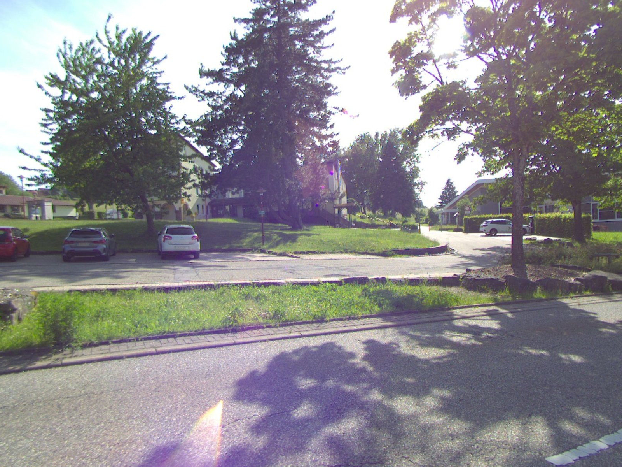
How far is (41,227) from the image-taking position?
23069 millimetres

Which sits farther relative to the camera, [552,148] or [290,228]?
[290,228]

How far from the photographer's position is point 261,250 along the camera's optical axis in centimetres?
2262

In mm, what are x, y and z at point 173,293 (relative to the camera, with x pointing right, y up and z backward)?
(-2734, -1147, -7532)

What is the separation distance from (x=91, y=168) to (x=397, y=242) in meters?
18.4

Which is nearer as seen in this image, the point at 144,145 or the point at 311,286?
the point at 311,286

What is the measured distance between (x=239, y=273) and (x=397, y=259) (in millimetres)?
8437

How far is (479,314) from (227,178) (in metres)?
23.8

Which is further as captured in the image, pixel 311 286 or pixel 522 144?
pixel 522 144

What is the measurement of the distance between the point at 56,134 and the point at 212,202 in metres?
44.8

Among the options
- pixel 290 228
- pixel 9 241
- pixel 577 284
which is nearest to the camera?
pixel 577 284

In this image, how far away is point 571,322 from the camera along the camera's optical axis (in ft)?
22.2

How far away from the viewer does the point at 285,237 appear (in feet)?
81.6

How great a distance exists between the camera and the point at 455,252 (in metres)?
21.3

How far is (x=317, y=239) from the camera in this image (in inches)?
956

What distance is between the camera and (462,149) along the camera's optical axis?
1024 centimetres

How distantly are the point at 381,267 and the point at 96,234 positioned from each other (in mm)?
12325

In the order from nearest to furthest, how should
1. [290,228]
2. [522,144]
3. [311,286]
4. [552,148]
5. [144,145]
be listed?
[311,286] < [522,144] < [144,145] < [552,148] < [290,228]

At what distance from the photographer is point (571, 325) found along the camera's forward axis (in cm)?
643

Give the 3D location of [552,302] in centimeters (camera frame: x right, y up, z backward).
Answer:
(519, -143, -840)

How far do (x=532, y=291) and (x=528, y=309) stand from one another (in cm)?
167

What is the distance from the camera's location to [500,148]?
1157 centimetres

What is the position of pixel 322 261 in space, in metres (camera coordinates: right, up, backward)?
(0.50, -1.18, -16.60)
